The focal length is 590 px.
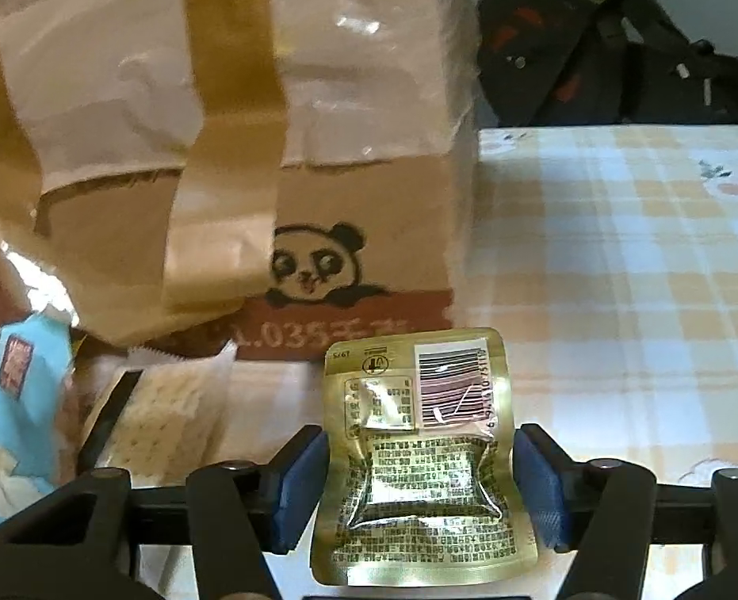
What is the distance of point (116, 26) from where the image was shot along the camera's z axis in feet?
0.530

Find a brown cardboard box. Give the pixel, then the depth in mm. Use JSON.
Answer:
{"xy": [170, 87], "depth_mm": 172}

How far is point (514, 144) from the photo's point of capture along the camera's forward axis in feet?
1.292

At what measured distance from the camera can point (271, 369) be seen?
9.32 inches

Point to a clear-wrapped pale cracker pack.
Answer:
(162, 412)

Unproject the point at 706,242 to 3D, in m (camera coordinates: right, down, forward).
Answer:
(0.169, -0.029, 0.262)

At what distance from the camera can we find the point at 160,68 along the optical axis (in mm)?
168

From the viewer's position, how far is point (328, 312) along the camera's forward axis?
0.218 metres

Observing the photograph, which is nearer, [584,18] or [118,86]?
[118,86]

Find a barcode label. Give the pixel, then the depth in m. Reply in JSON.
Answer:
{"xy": [455, 384], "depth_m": 0.135}

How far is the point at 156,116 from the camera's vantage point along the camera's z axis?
0.587 ft

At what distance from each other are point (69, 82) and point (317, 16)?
0.092 m

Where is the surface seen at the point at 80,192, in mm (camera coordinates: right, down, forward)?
(-110, -40, 203)

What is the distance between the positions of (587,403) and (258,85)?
0.498 feet

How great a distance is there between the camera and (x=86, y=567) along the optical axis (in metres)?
0.061

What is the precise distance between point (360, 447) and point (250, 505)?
0.043 m

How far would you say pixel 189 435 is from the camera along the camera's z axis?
0.652ft

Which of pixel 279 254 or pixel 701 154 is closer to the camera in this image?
pixel 279 254

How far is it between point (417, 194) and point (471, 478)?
0.306 feet

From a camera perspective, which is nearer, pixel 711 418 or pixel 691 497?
pixel 691 497
